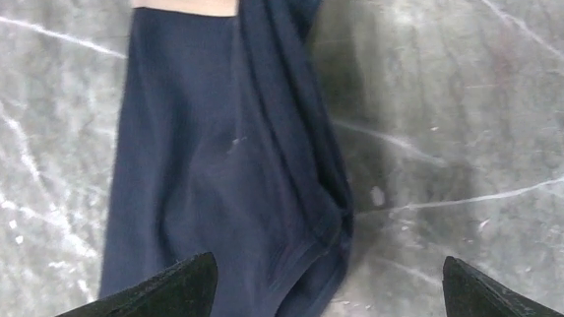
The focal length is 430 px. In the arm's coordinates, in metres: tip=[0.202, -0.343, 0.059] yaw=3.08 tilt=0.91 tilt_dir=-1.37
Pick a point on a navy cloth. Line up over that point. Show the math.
Navy cloth: pixel (231, 188)
Going straight down, the gripper lands at: (364, 253)
Gap right in the image: about -0.062 m
Gap up in the image: about 0.029 m
Image right, in the arm's axes = (cos(yaw), sin(yaw)) = (cos(3.08), sin(3.08)) = (-0.998, 0.062)
Image up, in the arm's axes = (-sin(yaw), cos(yaw)) = (-0.062, -0.998)
Move = gap right * image right + gap up * image up = -0.062 * (-0.998, 0.062) + 0.029 * (-0.062, -0.998) = (0.060, -0.033) m
Target = tip + move = (0.202, -0.343) + (0.060, -0.033) = (0.262, -0.376) m
Length of the move = sqrt(0.060^2 + (-0.033)^2) = 0.068 m
Lined up already (within 0.02 m)? 0.068 >= 0.02, so no
